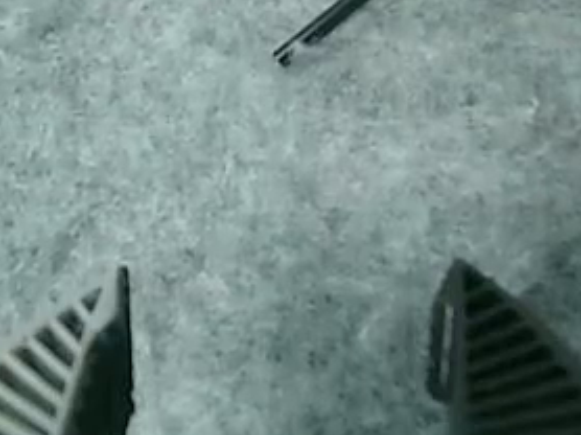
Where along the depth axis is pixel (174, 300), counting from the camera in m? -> 0.178 meters
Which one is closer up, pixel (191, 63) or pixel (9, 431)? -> Pixel (9, 431)
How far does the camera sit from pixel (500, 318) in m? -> 0.116 meters
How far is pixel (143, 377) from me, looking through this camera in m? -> 0.174 meters
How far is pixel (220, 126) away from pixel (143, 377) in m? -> 0.051 meters
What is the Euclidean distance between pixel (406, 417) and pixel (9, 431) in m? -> 0.085 meters
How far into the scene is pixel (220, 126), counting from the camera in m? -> 0.188 meters
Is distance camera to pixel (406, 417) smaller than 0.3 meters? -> Yes
